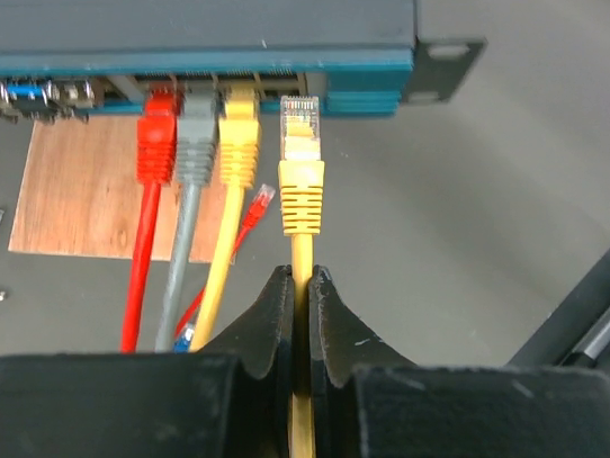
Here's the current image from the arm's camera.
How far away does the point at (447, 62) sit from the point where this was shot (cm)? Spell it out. thirteen centimetres
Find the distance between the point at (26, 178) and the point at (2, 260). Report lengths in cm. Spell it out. eight centimetres
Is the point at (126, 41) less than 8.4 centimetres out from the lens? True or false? false
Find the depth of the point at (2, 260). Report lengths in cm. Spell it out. forty-three centimetres
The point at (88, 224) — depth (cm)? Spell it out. forty-two centimetres
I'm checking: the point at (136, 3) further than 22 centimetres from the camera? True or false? false
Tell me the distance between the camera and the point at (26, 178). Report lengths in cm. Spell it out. forty-four centimetres
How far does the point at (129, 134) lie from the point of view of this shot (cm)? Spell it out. forty-four centimetres
